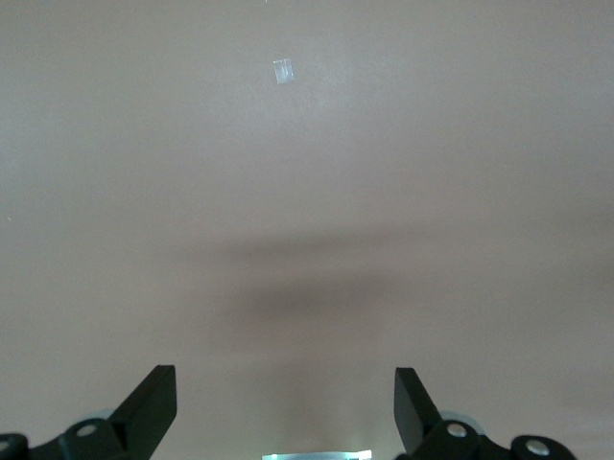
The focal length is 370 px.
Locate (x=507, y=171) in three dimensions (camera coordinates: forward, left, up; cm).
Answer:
(54.5, -29.0, 9.3)

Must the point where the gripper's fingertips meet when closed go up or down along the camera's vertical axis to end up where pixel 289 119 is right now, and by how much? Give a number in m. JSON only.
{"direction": "up", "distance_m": 0.226}

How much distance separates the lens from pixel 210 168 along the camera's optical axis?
547mm

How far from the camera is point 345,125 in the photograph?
0.532m

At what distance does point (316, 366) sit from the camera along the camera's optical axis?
621 mm

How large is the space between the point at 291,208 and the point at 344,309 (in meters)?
0.183

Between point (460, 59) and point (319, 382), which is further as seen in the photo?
point (319, 382)

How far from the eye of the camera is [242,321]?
602 millimetres

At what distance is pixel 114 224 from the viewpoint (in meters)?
0.567

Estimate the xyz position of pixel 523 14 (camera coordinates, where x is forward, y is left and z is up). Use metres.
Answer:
(0.497, -0.288, 0.296)

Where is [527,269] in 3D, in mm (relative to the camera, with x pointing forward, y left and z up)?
(580, -341, -56)

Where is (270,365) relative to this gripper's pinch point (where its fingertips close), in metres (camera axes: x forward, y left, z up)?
(0.456, 0.056, -0.158)

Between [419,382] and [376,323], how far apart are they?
1.568 ft

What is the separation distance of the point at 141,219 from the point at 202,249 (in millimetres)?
103

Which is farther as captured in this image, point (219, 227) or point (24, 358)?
point (24, 358)

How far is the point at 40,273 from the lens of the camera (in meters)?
0.586

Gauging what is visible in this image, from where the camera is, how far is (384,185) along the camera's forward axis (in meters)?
0.551

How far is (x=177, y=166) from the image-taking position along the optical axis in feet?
1.794

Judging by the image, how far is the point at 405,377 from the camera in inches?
5.69

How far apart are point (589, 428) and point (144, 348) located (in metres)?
0.778

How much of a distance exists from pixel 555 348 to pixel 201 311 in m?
0.585

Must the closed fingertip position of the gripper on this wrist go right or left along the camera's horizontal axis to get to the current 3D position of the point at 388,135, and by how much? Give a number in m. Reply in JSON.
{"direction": "right", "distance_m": 0.123}

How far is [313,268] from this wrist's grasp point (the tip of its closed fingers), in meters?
0.418

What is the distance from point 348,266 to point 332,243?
0.148 feet
